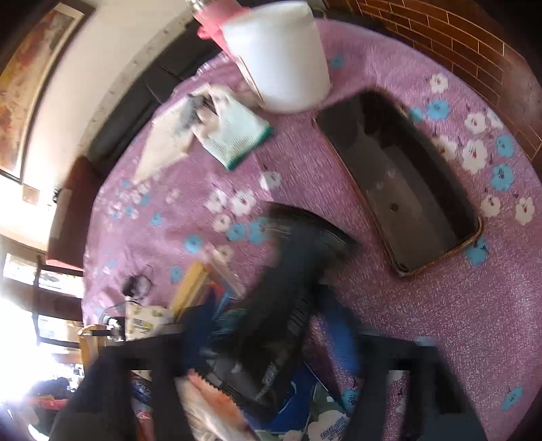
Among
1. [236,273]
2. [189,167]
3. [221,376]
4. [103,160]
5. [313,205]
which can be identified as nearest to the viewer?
[221,376]

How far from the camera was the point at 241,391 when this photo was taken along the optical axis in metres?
0.084

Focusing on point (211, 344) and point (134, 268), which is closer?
point (211, 344)

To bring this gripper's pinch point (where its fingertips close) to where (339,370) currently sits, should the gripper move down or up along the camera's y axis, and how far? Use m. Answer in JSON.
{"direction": "down", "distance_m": 0.054}

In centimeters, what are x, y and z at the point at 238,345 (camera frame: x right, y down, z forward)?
(-1.4, 5.5, 9.1)

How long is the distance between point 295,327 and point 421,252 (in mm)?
89

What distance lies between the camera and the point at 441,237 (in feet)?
0.318

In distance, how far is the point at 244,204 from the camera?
0.186 metres

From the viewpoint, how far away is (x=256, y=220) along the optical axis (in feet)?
0.578

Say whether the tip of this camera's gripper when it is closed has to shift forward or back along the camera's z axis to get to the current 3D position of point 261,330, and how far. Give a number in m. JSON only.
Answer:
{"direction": "back", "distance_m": 0.034}

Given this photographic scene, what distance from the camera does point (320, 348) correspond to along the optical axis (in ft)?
0.399

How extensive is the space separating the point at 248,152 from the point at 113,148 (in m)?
1.556

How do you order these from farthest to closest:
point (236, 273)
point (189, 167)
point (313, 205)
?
point (189, 167), point (236, 273), point (313, 205)

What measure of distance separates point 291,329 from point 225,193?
0.490ft

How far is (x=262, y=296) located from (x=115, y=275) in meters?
0.351

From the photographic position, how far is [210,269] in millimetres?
173

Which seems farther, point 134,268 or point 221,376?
point 134,268

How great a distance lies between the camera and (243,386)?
84mm

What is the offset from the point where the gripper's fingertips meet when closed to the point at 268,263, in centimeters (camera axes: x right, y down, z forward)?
(0.0, -1.4, 3.2)

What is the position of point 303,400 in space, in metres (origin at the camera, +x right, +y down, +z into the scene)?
(0.022, 0.100, 0.094)

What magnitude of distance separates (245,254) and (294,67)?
169 millimetres

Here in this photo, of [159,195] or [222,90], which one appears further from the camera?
[159,195]

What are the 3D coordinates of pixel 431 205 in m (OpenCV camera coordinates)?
(0.107, -0.019, 0.104)

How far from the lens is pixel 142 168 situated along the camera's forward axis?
35.4 cm

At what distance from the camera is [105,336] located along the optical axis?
171mm

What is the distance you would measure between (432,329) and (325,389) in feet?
0.258

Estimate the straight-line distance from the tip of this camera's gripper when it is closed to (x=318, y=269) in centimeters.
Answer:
3.8
